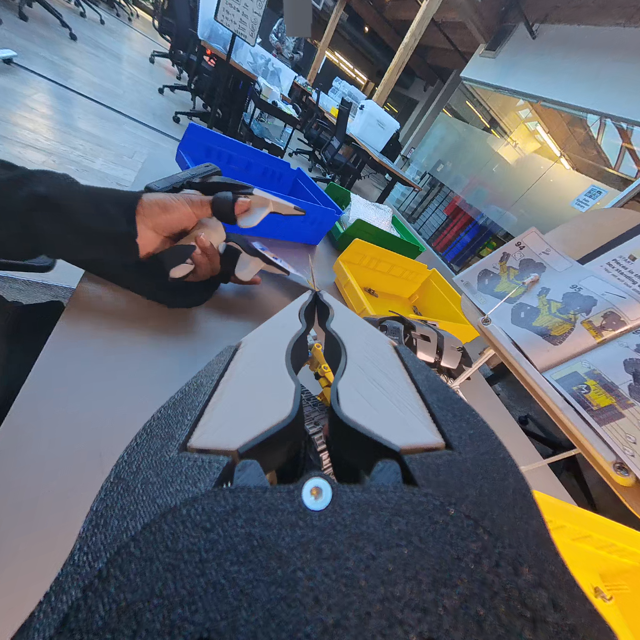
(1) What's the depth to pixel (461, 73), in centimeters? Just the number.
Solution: 499.4
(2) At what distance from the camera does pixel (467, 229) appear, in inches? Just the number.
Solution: 183.5
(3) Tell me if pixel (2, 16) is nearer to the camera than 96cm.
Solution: no
